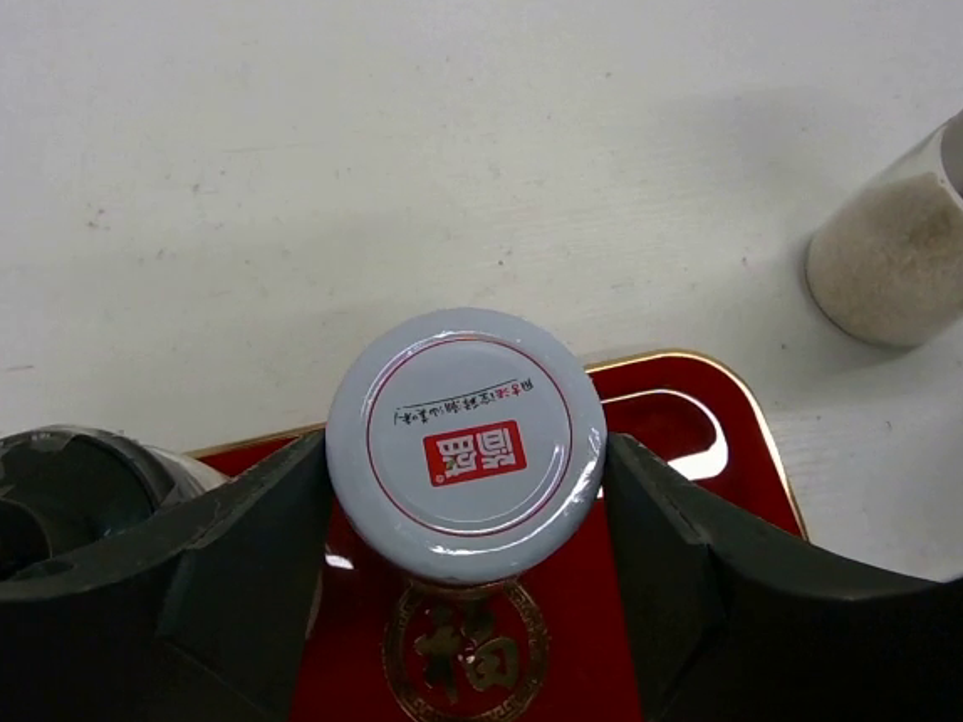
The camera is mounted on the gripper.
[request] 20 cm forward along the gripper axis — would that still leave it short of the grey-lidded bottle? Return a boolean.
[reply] False
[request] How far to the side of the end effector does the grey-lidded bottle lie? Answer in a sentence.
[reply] Relative to the jaws, the side-to-side position of the grey-lidded bottle is 15.1 cm right.
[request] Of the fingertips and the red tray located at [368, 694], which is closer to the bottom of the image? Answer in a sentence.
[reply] The red tray located at [368, 694] is closer to the bottom edge than the fingertips.
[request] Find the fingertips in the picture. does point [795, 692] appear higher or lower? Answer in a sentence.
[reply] In the picture, point [795, 692] appears lower than the fingertips.
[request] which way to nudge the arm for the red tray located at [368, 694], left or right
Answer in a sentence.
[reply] Relative to the end effector, the red tray falls on the left.
